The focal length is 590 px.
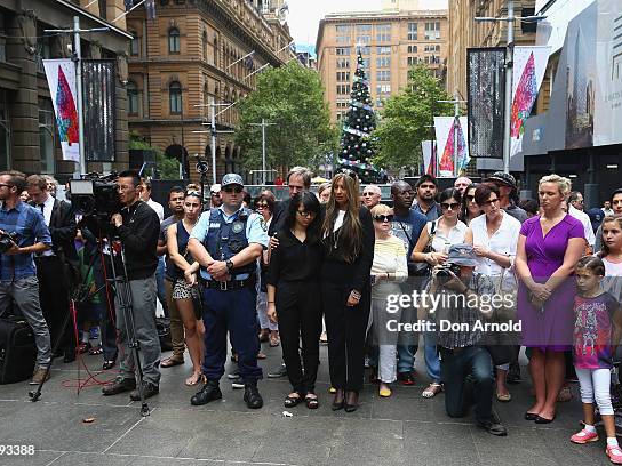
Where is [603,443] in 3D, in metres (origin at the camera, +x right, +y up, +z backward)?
(2.41, -1.74, -4.87)

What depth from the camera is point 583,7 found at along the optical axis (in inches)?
893

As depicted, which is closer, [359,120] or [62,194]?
[62,194]

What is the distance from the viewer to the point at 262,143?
56710 millimetres

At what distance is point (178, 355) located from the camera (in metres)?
7.18

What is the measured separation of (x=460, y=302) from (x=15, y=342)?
4.72 m

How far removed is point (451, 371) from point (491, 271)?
1.10 meters

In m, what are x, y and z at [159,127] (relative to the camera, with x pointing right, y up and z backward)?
(-13.90, 9.70, -54.00)

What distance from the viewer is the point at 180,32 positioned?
53071mm

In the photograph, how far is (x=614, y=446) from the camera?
4.63m

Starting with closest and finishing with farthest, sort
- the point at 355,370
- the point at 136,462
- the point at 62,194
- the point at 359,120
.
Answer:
1. the point at 136,462
2. the point at 355,370
3. the point at 62,194
4. the point at 359,120

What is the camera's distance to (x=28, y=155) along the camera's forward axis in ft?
82.7

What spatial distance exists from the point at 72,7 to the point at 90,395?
85.6 ft

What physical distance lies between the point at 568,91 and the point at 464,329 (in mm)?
23111

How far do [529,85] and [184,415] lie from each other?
13738mm

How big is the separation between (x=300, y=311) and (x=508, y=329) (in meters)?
1.93

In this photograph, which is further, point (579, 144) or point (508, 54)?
point (579, 144)

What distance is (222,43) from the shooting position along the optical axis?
59.9 metres

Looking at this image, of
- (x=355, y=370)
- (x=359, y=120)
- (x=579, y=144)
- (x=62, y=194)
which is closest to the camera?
(x=355, y=370)

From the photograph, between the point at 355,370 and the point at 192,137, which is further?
the point at 192,137

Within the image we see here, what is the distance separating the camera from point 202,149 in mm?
54605

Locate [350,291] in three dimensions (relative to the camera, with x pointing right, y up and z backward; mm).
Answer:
(370, -552, -5524)

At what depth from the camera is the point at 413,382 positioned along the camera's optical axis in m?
6.44
